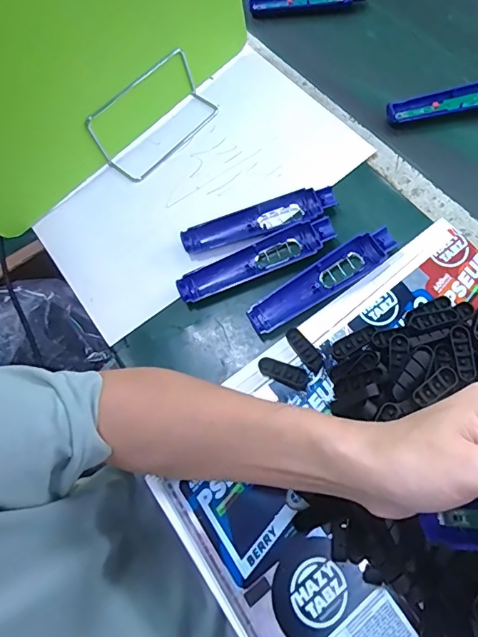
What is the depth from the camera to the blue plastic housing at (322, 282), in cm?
46.6
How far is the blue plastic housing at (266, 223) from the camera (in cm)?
50.5
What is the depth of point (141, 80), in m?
0.51
